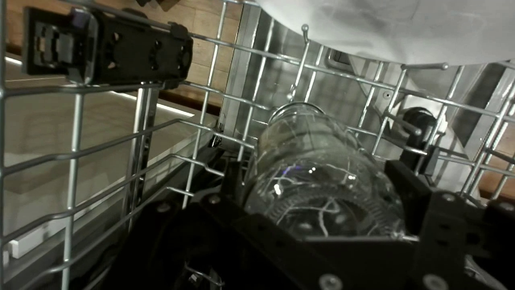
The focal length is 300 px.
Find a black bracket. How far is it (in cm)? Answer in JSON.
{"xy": [90, 45], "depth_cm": 16.2}
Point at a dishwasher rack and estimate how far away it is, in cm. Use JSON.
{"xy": [147, 96], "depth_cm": 26.8}
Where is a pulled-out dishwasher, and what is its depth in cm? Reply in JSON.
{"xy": [115, 166], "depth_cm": 42.4}
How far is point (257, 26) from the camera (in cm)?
65.0
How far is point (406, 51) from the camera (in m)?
0.249
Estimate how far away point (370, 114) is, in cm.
30.3
